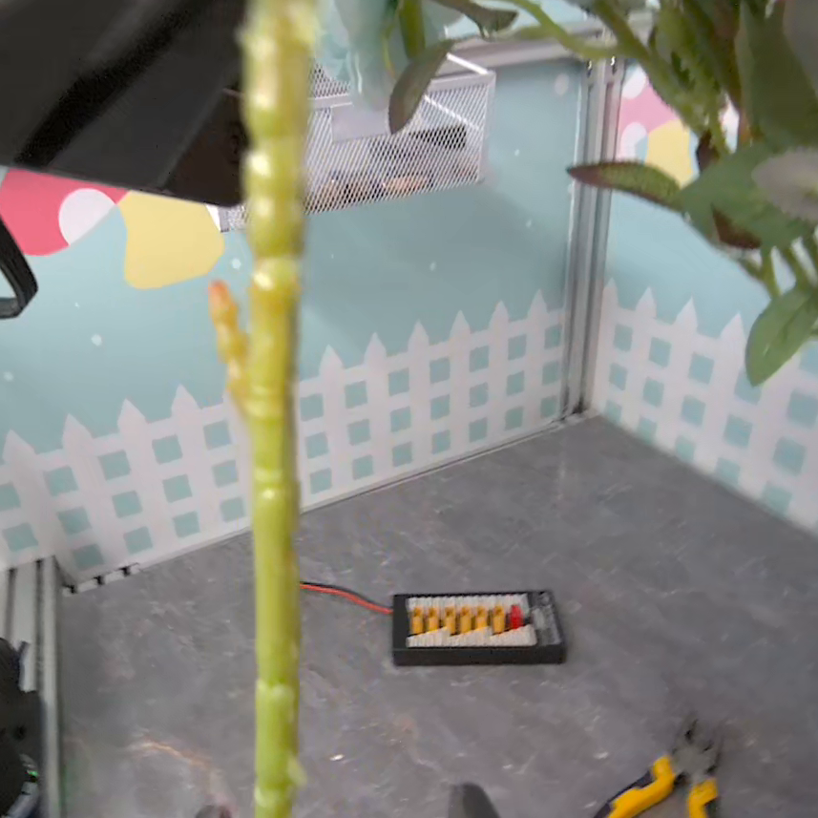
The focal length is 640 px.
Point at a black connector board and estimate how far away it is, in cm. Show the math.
Pixel: (450, 625)
Endpoints: (391, 631), (561, 625)
Apparent size = sqrt((561 - 391)^2 + (631 - 625)^2) = 170 px
True size: about 14.5 cm
Distance = focal length * true size / apparent size = 640 * 14.5 / 170 = 54.6 cm
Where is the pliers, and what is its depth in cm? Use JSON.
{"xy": [692, 757], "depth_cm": 43.7}
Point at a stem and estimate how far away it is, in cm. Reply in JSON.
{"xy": [284, 204], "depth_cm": 6.2}
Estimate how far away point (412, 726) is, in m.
0.50
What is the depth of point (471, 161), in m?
0.59
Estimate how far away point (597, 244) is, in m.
0.82
